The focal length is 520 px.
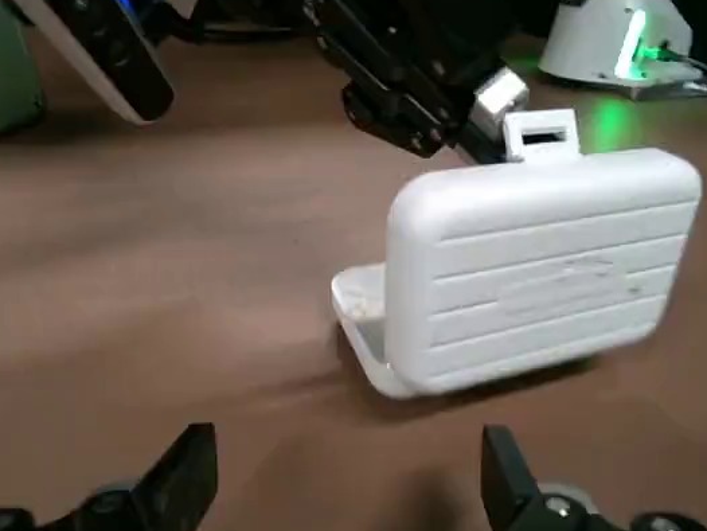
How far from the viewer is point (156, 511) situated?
4.33 inches

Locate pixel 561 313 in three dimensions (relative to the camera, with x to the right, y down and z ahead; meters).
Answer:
(0.068, 0.016, 0.167)

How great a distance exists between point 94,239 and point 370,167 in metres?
0.20

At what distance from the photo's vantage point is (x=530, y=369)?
0.17m

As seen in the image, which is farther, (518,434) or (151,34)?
(151,34)

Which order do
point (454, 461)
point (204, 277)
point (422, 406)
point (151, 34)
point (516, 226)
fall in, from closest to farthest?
point (516, 226)
point (454, 461)
point (422, 406)
point (151, 34)
point (204, 277)

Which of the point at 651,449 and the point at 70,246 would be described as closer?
the point at 651,449

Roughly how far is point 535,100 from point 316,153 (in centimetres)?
32.2

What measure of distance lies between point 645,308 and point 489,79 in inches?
3.78

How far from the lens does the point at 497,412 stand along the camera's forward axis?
19.6cm

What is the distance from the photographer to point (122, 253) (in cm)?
29.6

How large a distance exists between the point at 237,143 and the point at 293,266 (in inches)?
8.49

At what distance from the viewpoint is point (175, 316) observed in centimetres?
24.6

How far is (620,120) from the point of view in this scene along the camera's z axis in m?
0.55

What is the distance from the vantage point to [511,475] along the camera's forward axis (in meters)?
0.11

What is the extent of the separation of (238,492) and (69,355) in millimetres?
106

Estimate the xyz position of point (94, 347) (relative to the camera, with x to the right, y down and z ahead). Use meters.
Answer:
(-0.111, 0.035, 0.227)

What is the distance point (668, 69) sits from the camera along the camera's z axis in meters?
0.64

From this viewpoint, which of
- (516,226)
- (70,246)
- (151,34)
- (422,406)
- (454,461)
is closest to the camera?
(516,226)

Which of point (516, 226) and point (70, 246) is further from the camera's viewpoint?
point (70, 246)

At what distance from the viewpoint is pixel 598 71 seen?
0.64 meters

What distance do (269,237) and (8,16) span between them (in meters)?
0.34

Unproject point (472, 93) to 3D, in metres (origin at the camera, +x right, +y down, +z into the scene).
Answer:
(0.038, -0.055, 0.165)
